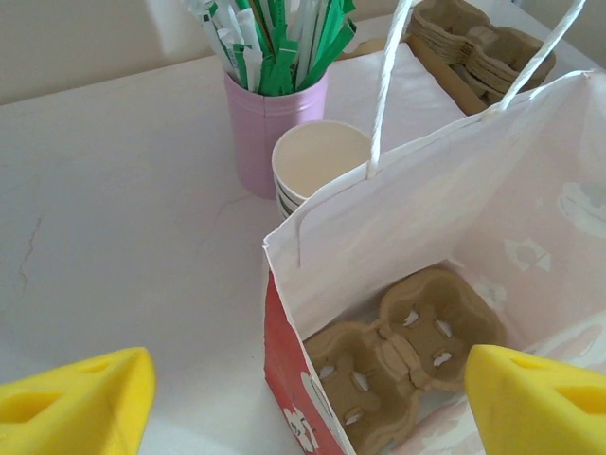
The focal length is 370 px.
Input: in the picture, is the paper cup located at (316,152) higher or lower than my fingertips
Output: higher
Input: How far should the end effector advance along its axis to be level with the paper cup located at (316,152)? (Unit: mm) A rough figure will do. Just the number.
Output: 247
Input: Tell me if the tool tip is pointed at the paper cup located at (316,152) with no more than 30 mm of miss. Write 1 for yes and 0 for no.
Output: 1
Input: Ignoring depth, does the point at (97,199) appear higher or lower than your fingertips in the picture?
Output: higher
